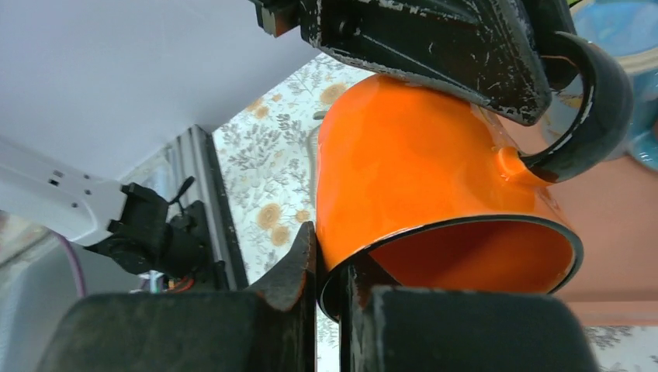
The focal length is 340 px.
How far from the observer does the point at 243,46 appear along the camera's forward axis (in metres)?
0.599

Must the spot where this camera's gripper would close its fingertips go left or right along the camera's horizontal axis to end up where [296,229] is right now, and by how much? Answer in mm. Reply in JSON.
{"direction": "left", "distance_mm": 45}

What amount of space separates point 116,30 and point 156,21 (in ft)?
0.210

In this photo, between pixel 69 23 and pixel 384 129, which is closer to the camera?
pixel 384 129

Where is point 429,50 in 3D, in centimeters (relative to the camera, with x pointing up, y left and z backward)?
(4.7, -3.3, -11.2)

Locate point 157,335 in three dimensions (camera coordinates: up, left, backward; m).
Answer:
(-0.014, 0.017, -0.031)

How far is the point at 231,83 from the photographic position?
25.24 inches

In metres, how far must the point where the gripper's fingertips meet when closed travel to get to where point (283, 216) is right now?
0.314

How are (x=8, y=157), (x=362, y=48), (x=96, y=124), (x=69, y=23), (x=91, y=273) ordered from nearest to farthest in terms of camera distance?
(x=362, y=48)
(x=8, y=157)
(x=69, y=23)
(x=91, y=273)
(x=96, y=124)

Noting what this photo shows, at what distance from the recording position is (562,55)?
0.096 metres

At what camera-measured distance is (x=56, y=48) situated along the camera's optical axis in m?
0.523

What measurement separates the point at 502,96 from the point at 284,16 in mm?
78

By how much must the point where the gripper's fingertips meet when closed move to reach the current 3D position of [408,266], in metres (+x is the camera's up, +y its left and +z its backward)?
(-0.016, -0.035, -0.002)

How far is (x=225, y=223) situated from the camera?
501 mm

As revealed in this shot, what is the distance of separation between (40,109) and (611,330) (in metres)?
0.831

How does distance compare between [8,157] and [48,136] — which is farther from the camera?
[48,136]

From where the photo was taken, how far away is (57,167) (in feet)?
1.086

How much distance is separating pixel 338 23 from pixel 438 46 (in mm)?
36

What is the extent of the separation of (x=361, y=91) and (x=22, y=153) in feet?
1.136

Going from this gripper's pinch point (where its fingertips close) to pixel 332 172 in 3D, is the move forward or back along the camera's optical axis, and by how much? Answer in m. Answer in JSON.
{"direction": "back", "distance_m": 0.030}

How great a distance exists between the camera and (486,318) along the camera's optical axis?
0.032 meters

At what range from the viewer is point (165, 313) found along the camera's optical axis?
0.108 feet

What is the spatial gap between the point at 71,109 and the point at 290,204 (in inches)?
18.18

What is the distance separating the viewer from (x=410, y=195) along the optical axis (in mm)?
96

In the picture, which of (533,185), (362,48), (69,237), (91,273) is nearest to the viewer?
(533,185)

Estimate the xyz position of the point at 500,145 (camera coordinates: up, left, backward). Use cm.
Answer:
(1.4, -5.4, -10.7)

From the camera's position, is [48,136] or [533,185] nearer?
[533,185]
